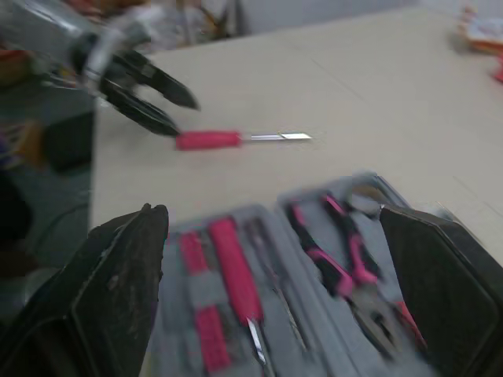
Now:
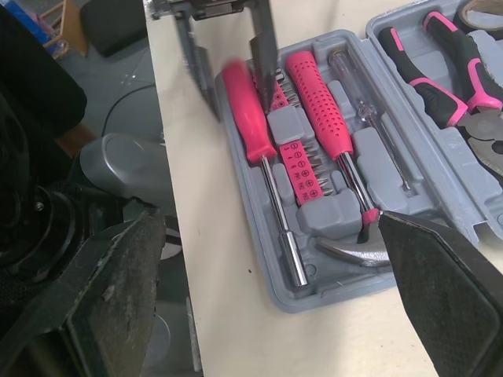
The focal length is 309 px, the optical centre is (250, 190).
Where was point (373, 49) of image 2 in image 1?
[281, 223]
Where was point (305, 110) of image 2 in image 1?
[222, 275]
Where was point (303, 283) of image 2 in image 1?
out of view
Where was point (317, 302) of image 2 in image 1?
out of view
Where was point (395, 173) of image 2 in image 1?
[294, 343]
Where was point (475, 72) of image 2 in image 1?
[357, 249]
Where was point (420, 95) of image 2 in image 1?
[316, 265]
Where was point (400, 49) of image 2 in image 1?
[301, 223]
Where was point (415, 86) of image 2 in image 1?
[312, 257]
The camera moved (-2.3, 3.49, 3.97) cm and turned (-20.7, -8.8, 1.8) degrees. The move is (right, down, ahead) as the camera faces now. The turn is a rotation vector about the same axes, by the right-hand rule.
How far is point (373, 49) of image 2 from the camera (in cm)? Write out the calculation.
Match in image 1: (281, 223)
Lens distortion: small
Corrected for the turn = (281, 223) rotated by (20.7, 8.8, -1.8) degrees = (331, 107)
Shift in y = 107 − 49 = 58 px
Pixels from centre = 107 − 190 = -83 px
Depth = (focal length × move down − pixels from centre × move ahead) / shift = (309 × 3.49 − (-83) × 3.97) / 58 = (1078.41 − (-329.51)) / 58 = 1407.92 / 58 = 24.3 cm
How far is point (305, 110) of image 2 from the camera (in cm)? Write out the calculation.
Match in image 1: (222, 275)
Lens distortion: small
Corrected for the turn = (222, 275) rotated by (20.7, 8.8, -1.8) degrees = (271, 161)
Shift in y = 161 − 110 = 51 px
Pixels from centre = 161 − 190 = -29 px
Depth = (focal length × move down − pixels from centre × move ahead) / shift = (309 × 3.49 − (-29) × 3.97) / 51 = (1078.41 − (-115.13)) / 51 = 1193.54 / 51 = 23.4 cm
